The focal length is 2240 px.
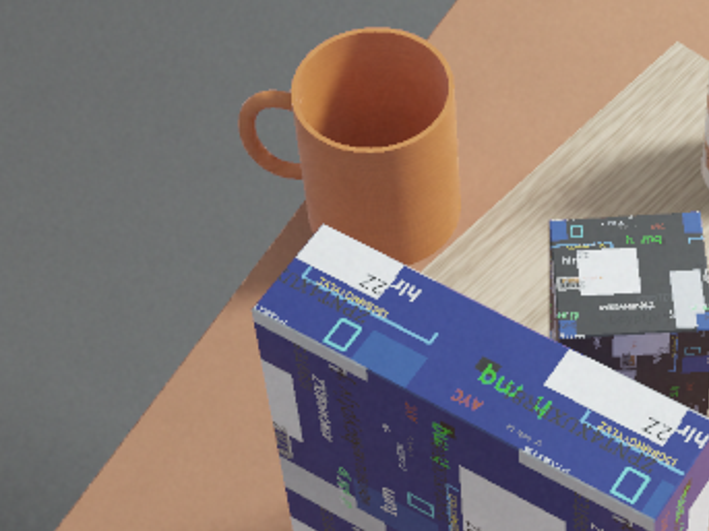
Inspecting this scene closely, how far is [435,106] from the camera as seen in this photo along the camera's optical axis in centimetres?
129.6

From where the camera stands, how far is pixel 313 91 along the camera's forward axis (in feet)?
4.20

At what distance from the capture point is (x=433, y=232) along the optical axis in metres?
1.29

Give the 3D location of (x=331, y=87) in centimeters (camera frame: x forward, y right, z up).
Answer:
(129.3, -1.3, 10.3)

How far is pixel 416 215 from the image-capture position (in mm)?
1270

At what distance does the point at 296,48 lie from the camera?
264.4cm

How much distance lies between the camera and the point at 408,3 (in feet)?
8.77

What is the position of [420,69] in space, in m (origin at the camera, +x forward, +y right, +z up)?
(1.279, 0.038, 0.112)

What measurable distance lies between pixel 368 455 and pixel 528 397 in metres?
0.10

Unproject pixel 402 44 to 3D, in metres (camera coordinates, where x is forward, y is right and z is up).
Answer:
(1.271, 0.027, 0.126)

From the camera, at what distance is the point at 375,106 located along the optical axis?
1.32 metres

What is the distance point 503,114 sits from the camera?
1.37 metres

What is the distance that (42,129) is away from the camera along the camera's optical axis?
2.60 meters
